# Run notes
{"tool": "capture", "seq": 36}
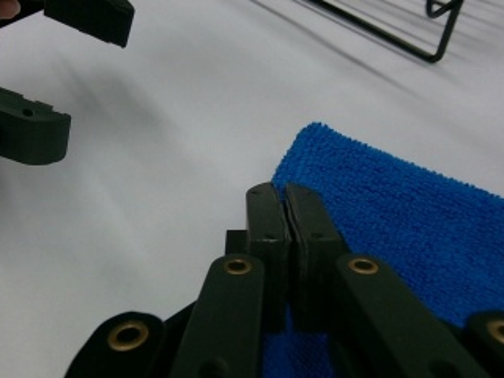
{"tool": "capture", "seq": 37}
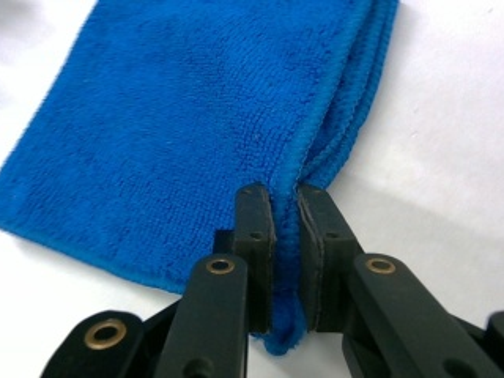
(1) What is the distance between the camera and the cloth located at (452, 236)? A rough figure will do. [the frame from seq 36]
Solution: 5 inches.
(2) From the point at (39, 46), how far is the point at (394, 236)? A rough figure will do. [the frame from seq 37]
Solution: 9 inches.
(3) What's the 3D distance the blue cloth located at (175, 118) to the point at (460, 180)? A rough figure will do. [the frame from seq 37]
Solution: 4 inches.
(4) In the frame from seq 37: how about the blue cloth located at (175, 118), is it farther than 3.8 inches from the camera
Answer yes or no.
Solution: Yes.
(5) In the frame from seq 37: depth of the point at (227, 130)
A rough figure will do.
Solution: 5 inches.
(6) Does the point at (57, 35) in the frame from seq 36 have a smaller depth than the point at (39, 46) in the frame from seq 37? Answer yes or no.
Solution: No.
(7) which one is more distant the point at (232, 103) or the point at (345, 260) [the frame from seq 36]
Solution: The point at (232, 103).
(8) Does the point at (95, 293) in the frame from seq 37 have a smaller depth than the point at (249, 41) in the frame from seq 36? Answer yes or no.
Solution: Yes.
